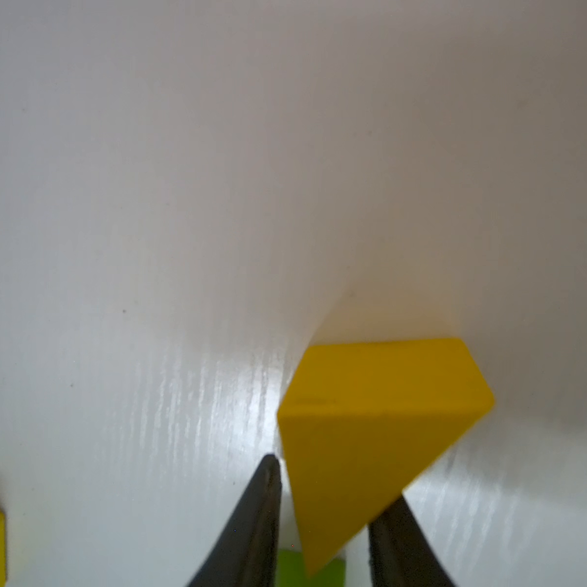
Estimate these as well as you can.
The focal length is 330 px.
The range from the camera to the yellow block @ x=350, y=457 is 7 centimeters.
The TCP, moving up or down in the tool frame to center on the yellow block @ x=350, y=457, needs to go 3 centimeters up.
